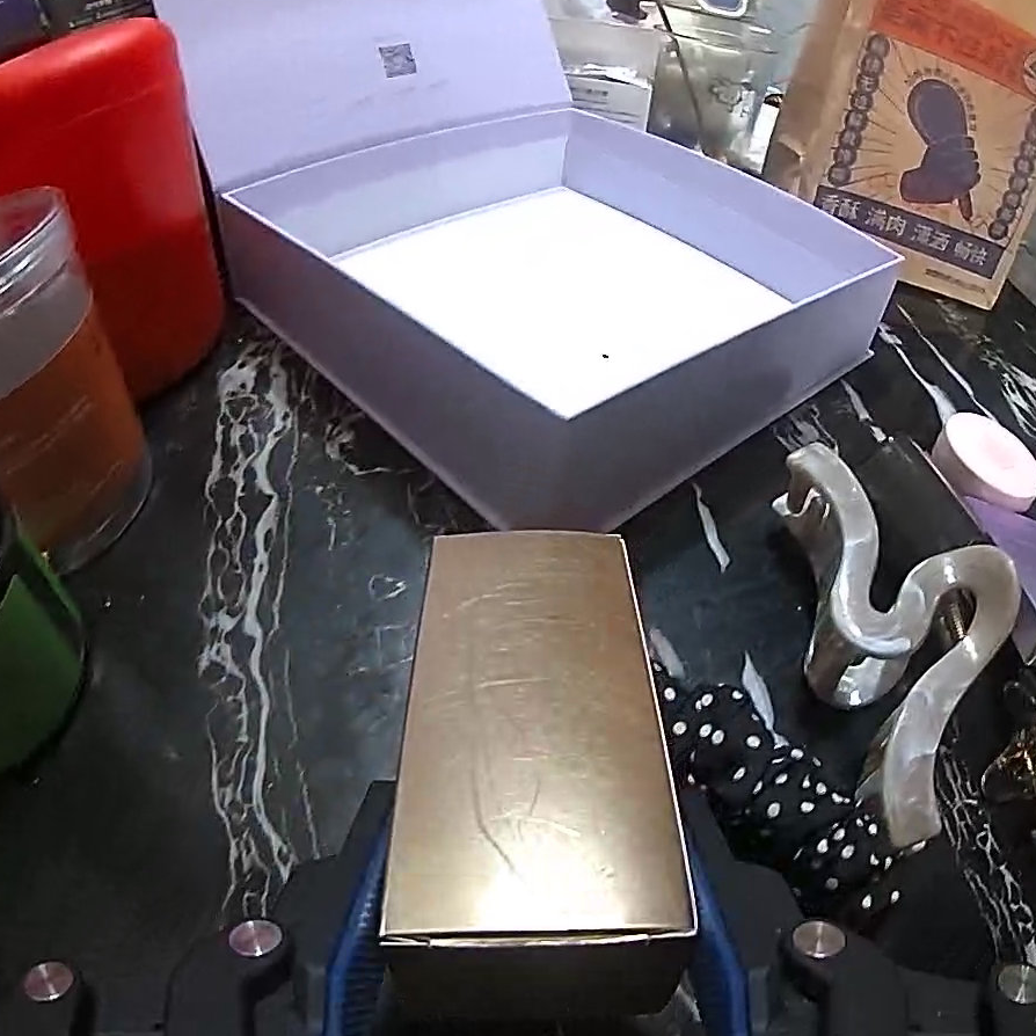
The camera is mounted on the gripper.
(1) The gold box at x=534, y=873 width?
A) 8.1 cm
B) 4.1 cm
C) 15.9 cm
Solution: B
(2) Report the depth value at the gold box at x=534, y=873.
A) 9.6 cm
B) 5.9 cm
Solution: A
